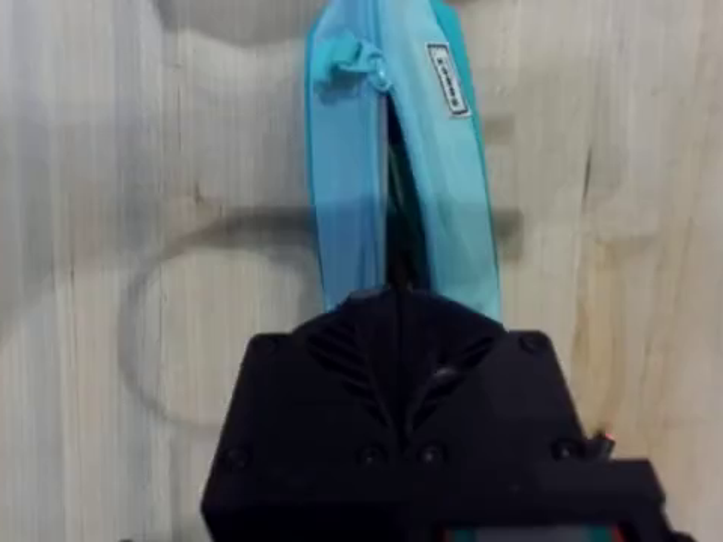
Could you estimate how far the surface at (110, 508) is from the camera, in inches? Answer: 12.5 inches
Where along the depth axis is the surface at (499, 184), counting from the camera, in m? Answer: 0.298 metres
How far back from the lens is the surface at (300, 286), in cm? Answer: 30.2 centimetres
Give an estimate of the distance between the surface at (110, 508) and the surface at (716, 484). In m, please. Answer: 0.364 metres
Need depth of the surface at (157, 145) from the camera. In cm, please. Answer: 28.7 centimetres
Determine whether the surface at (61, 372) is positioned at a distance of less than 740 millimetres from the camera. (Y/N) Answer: Y
